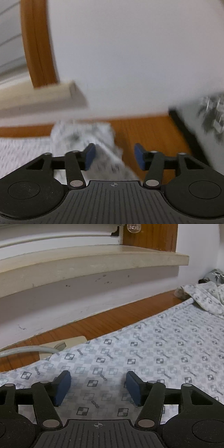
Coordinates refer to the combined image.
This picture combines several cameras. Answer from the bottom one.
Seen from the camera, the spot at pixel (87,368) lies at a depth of 172 millimetres.
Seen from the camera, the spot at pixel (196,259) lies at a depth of 489 millimetres.
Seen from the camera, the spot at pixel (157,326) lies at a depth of 247 millimetres.
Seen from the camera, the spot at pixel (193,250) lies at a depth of 444 millimetres.
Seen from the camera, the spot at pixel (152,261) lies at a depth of 267 millimetres.
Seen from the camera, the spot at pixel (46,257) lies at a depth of 167 millimetres.
